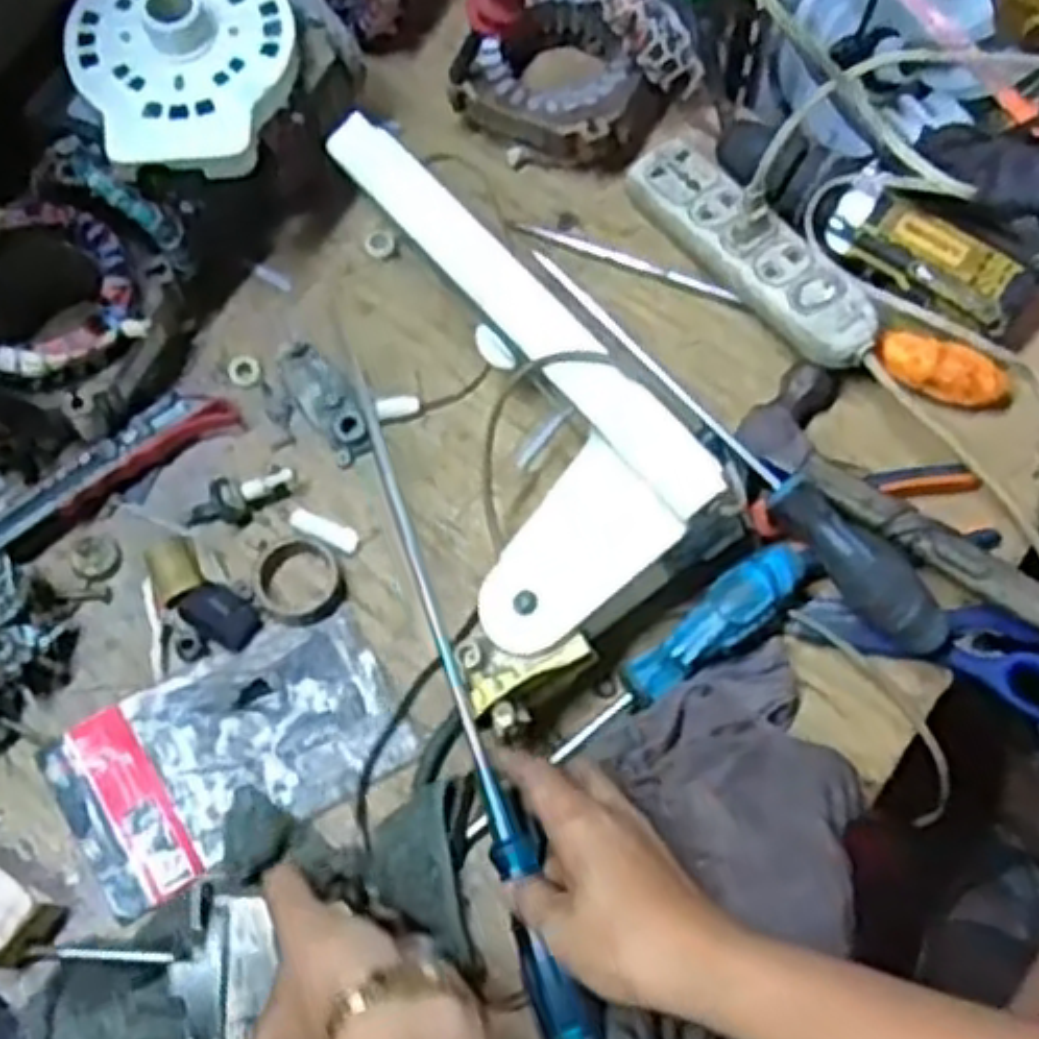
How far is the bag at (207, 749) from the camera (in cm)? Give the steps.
Edges: (74, 840), (381, 666)
Physical size ≈ 18.2 cm
Size in the image = √((381 - 74)² + (840 - 666)²) = 353 px
Focal length ≈ 1310 px
Distance from the camera = focal length × physical size / size in the image = 1310 × 18.2 / 353 = 67.5 cm
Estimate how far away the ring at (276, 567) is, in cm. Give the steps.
Edges: (257, 582), (348, 582)
Physical size ≈ 4.9 cm
Size in the image = 348 - 257 = 91 px
Distance from the camera = focal length × physical size / size in the image = 1310 × 4.9 / 91 = 70.5 cm
